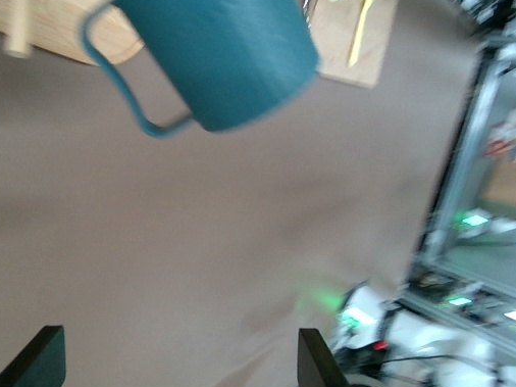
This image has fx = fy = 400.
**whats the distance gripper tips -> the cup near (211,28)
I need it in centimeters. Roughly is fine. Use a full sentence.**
The cup near (211,28) lies roughly 13 cm from the fingertips.

